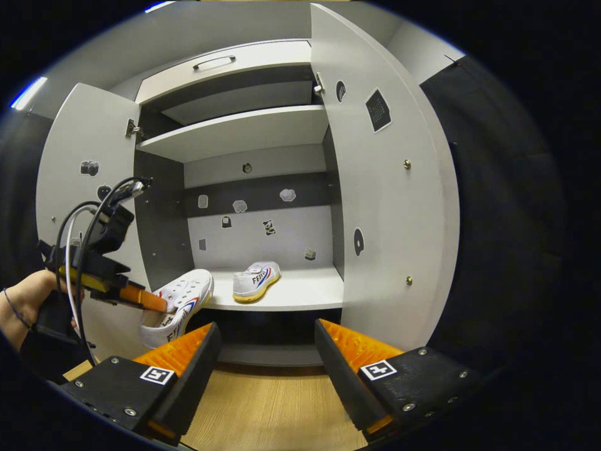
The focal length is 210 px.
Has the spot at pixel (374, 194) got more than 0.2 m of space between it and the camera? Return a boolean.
false
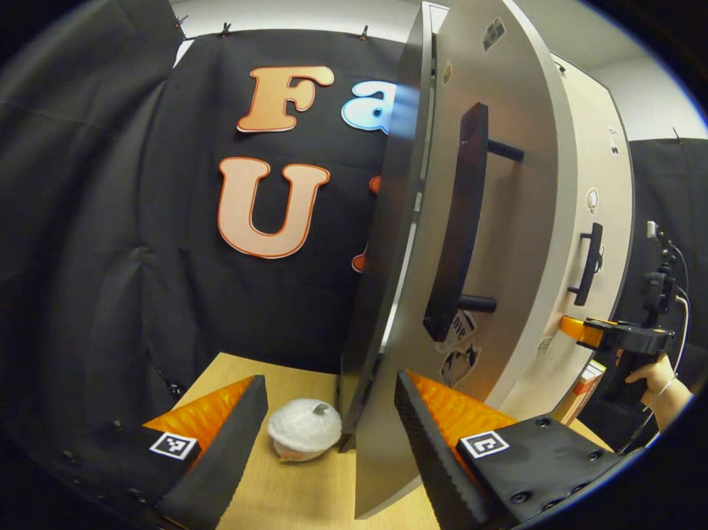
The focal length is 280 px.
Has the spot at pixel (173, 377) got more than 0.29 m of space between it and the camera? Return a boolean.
true
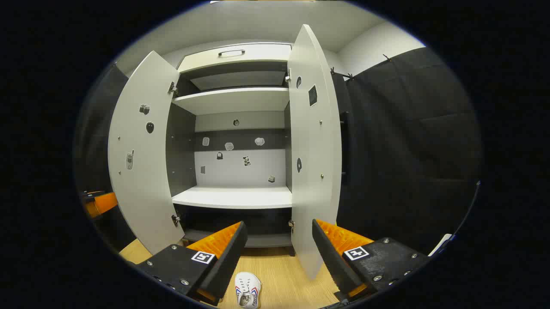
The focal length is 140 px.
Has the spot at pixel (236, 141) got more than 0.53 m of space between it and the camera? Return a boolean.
true
